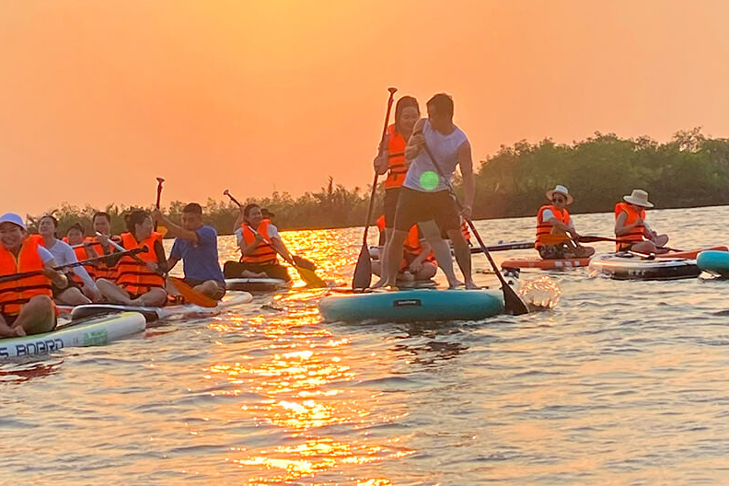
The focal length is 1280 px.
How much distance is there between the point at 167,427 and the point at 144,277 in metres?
7.74

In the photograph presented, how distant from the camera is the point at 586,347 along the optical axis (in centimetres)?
988

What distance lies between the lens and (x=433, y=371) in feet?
29.2

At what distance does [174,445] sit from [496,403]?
1.91 meters

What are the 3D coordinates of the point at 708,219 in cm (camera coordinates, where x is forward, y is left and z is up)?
(4121, -1105, 75)

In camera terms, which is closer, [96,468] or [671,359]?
[96,468]

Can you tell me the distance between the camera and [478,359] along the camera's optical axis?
30.7 ft

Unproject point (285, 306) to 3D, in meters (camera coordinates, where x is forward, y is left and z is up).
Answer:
(15.87, 0.98, -0.78)

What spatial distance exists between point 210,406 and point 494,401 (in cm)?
182

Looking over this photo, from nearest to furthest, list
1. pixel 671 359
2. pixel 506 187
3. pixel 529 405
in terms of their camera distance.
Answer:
pixel 529 405 < pixel 671 359 < pixel 506 187

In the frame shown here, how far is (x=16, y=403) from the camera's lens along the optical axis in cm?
888

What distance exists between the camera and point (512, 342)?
1030 cm

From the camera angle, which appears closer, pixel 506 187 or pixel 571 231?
pixel 571 231

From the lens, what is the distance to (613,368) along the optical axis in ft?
28.6

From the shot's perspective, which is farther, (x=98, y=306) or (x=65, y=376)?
(x=98, y=306)

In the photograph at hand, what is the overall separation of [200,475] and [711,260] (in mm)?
11055

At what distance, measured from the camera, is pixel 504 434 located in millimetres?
6609

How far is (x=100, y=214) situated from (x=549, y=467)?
11140mm

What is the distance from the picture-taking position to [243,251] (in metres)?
18.5

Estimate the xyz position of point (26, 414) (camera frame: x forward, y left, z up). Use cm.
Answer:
(838, 221, -112)

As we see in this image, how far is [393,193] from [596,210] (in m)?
53.3

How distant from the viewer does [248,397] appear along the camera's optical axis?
27.5 feet

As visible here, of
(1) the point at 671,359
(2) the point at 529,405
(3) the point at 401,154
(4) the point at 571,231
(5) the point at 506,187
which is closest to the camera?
(2) the point at 529,405
